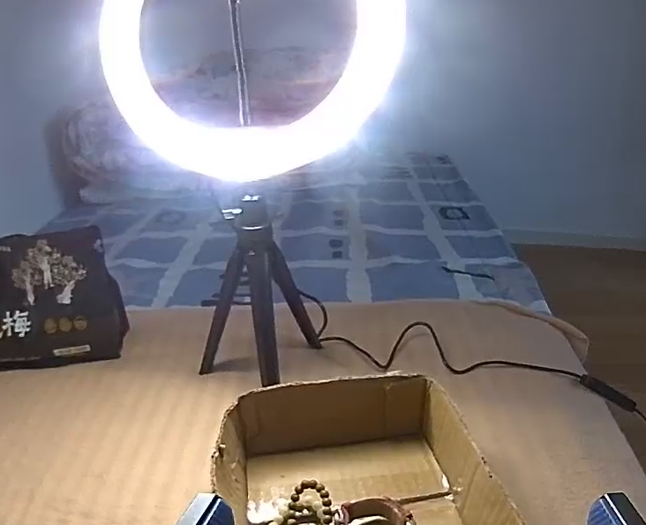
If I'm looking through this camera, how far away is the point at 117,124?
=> Around 118.8 centimetres
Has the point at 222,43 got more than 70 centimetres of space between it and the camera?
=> Nope
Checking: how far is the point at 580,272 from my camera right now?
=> Around 159.3 centimetres
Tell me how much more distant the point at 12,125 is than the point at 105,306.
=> Around 45.7 centimetres
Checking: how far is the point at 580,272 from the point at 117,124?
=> Around 140.1 centimetres
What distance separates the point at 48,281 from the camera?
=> Around 56.8 centimetres
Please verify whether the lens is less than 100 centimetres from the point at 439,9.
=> Nope
